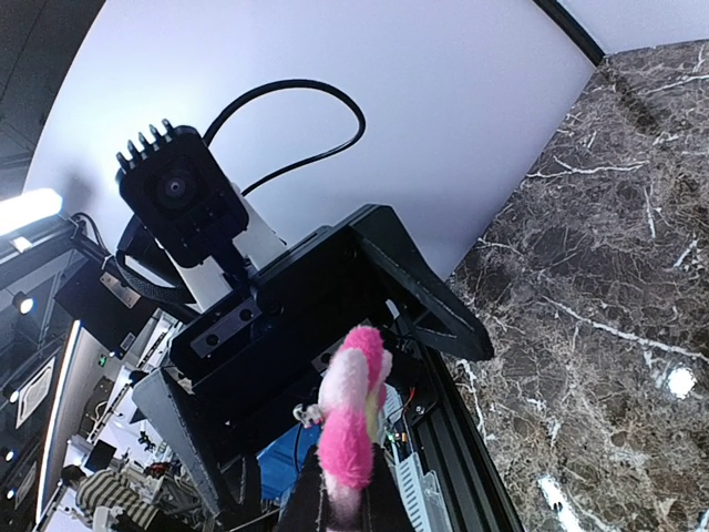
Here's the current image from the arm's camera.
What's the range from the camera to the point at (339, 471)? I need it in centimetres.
6.8 cm.
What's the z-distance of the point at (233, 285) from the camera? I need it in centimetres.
17.9 cm.
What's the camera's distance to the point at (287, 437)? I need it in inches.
28.8 in.
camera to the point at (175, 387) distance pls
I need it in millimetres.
134 mm.
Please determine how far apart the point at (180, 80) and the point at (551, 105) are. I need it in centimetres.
75.3 cm.
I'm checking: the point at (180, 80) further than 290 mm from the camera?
Yes.
